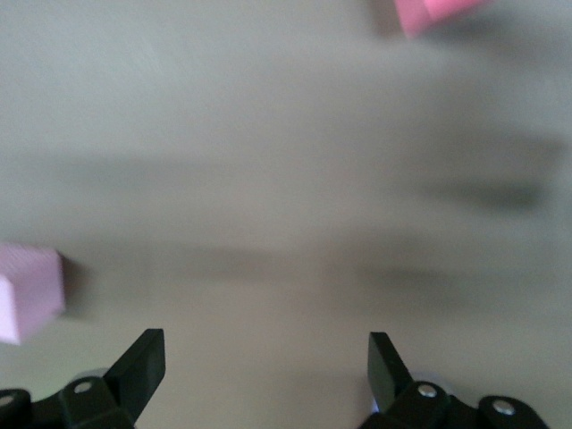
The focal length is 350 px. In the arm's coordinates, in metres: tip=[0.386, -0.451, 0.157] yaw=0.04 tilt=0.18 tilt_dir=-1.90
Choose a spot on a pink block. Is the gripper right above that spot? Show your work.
Pink block: pixel (27, 290)
Where the gripper would land: (288, 241)
Offset right in the image ≈ -0.233 m
Offset up in the image ≈ -0.034 m
Image right, in the arm's axes = (cos(yaw), sin(yaw)) = (cos(0.04), sin(0.04)) = (0.999, 0.040)
Image up, in the arm's axes = (-sin(yaw), cos(yaw)) = (-0.040, 0.999)
Move = offset right × image right + offset up × image up = -0.233 × (0.999, 0.040) + (-0.034) × (-0.040, 0.999) = (-0.231, -0.043) m
Target = tip + move = (0.386, -0.451) + (-0.231, -0.043) = (0.155, -0.494) m
Length of the move = √((-0.231)² + (-0.043)²) = 0.235 m
Lined up (within 0.02 m)? 0.235 ≥ 0.02, so no
